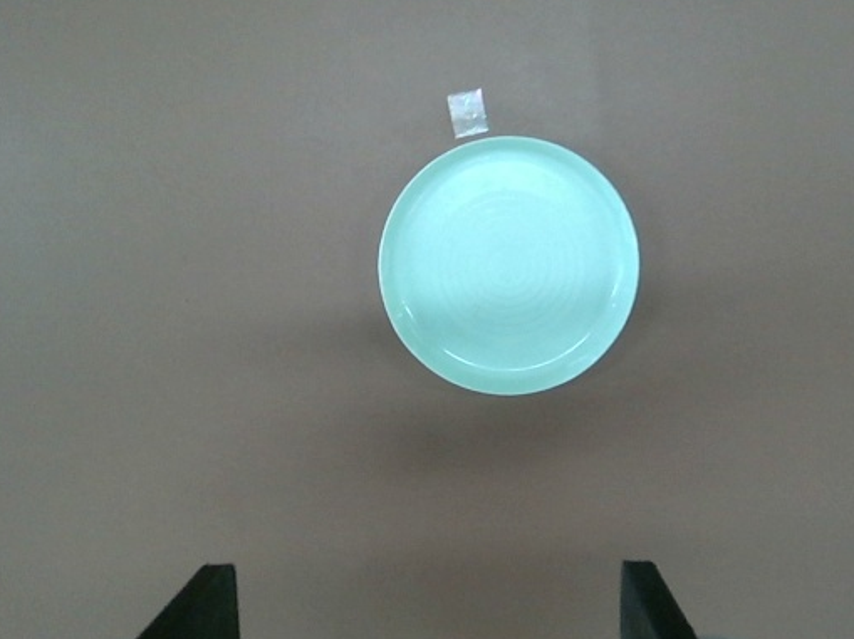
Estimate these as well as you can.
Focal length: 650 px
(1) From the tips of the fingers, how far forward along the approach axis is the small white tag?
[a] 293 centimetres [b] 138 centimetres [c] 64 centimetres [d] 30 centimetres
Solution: d
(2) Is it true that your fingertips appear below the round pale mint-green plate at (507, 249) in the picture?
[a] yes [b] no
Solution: a
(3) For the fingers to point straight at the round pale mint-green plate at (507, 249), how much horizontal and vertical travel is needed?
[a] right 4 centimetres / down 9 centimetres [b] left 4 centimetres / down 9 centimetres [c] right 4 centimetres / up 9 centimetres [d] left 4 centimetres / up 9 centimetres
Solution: c
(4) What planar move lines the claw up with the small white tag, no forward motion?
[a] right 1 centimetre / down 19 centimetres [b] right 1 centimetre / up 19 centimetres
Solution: b
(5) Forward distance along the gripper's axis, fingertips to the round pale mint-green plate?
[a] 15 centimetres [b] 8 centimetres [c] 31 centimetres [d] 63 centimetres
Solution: c
